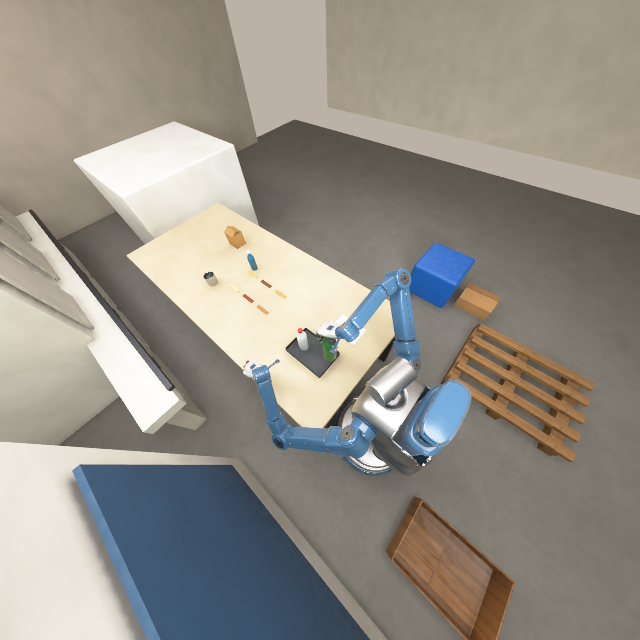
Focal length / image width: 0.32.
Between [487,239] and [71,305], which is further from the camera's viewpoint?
[487,239]

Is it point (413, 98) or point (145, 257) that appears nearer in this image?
point (145, 257)

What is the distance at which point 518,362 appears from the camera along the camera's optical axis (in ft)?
7.27

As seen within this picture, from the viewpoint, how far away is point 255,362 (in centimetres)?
136.5

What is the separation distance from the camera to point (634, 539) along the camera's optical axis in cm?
163.7

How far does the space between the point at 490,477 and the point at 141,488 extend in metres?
2.37

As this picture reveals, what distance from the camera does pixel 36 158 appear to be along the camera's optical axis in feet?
10.80

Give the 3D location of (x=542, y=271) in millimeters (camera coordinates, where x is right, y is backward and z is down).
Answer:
(2873, -2974, -626)

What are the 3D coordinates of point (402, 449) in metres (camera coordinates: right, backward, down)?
(0.353, -0.987, 0.555)

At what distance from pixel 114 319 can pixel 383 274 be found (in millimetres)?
2905

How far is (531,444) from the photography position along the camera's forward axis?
1.97m

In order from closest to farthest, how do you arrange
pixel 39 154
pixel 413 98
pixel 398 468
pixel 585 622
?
pixel 398 468 < pixel 585 622 < pixel 39 154 < pixel 413 98

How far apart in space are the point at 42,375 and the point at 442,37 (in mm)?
7660

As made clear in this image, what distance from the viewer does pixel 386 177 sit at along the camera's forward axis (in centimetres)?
439.1

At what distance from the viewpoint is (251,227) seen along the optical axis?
7.898 feet

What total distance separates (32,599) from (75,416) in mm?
2511

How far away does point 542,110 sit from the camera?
4.11m

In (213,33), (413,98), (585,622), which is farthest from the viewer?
(413,98)

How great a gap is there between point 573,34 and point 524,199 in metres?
2.36

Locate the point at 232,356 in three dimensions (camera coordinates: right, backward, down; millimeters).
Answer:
(-619, -1630, 258)

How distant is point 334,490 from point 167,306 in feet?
9.34

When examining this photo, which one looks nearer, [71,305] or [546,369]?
[71,305]

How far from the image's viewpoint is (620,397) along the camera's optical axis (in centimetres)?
213.3
